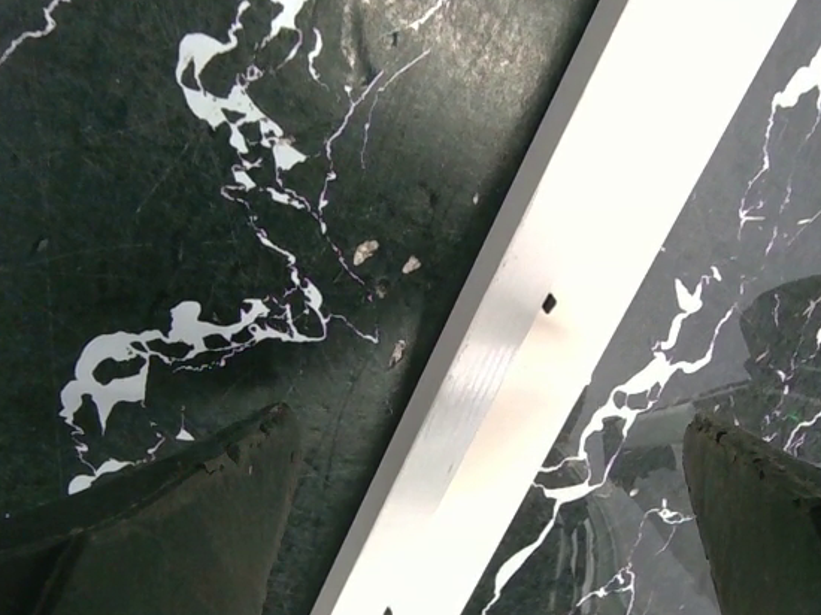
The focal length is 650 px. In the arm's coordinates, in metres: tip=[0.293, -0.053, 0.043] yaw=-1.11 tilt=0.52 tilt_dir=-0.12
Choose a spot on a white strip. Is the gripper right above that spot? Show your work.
White strip: at (611, 170)
Going straight down, the gripper lands at: (466, 376)
Offset right in the picture ~ 0.036 m
Offset up in the picture ~ 0.050 m
Picture right, in the arm's axes = (cos(yaw), sin(yaw)) = (cos(-1.11), sin(-1.11)) = (0.445, -0.896)
Picture up, in the arm's axes = (-sin(yaw), cos(yaw)) = (0.896, 0.445)
Move = offset right * picture right + offset up * picture up = 0.036 * (0.445, -0.896) + 0.050 * (0.896, 0.445) = (0.061, -0.010) m
Goal = tip + move = (0.293, -0.053) + (0.061, -0.010) = (0.354, -0.063) m
Distance to move = sqrt(0.061**2 + (-0.010)**2) = 0.062 m
Lined up (within 0.02 m)? 0.062 >= 0.02, so no
